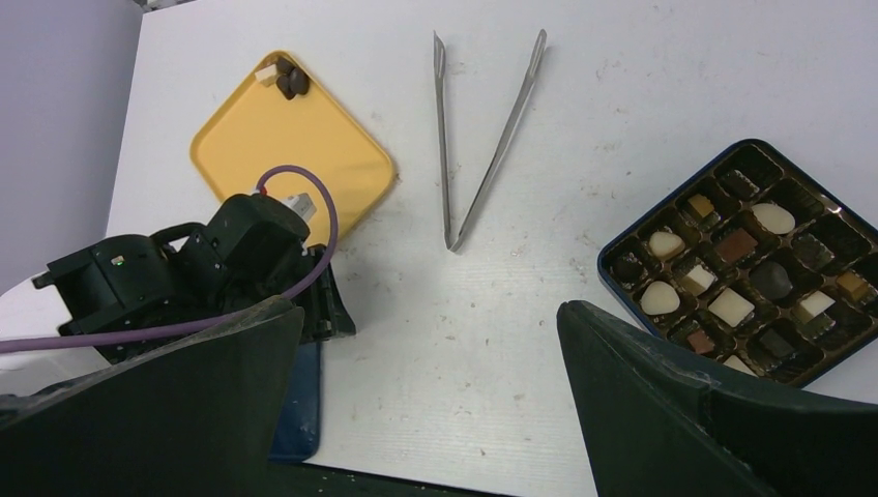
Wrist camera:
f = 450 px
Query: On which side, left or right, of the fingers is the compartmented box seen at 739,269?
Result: For the compartmented box seen at 739,269, it's right.
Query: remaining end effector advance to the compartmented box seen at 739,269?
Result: Looks like 0.153 m.
